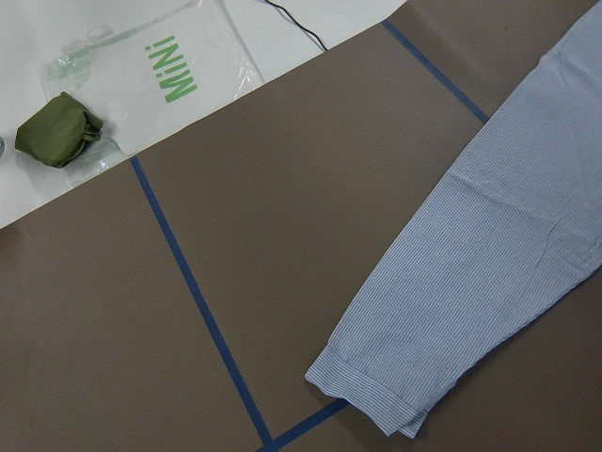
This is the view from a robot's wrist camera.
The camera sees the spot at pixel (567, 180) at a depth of 487 mm.
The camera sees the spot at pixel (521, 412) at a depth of 401 mm.
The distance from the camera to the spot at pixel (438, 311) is 447 mm.
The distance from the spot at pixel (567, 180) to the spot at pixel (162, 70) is 662 mm.
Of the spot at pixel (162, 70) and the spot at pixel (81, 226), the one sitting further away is the spot at pixel (162, 70).
